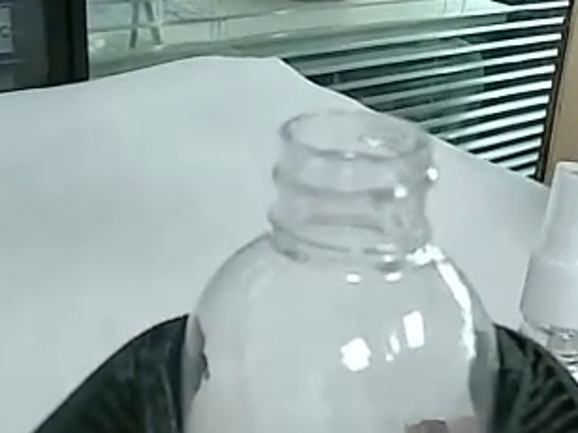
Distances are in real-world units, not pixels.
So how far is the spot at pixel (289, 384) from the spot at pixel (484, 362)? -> 2.8 cm
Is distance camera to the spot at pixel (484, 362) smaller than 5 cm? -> No
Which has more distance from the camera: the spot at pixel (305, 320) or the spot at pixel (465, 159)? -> The spot at pixel (465, 159)
